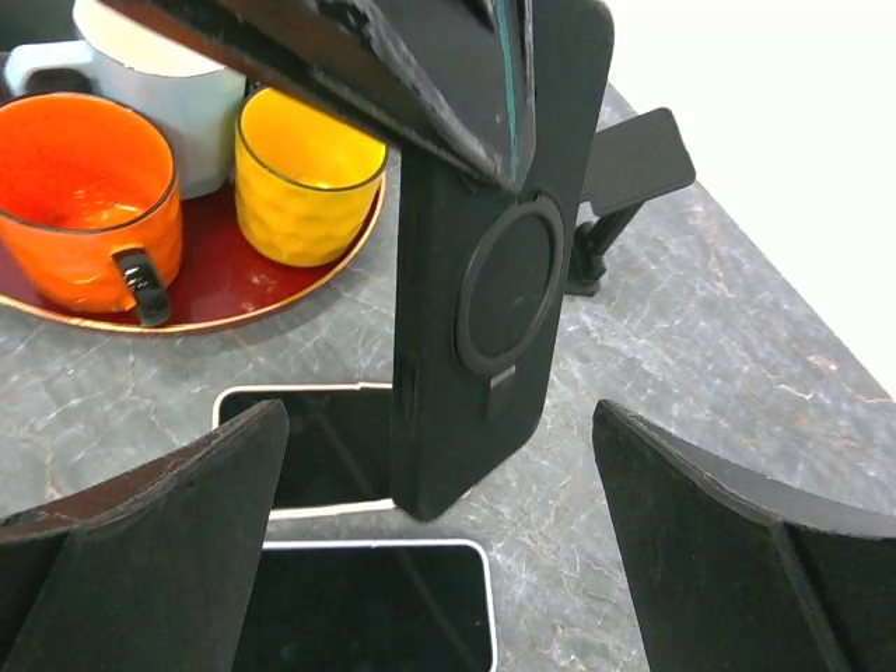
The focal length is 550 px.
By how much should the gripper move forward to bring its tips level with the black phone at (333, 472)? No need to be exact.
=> 63 mm
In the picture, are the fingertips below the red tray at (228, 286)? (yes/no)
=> Yes
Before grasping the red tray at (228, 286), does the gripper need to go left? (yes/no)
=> Yes
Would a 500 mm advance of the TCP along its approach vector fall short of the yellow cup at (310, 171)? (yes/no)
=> No
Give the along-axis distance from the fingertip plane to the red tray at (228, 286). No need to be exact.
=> 170 mm
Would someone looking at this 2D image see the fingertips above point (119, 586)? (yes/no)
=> Yes
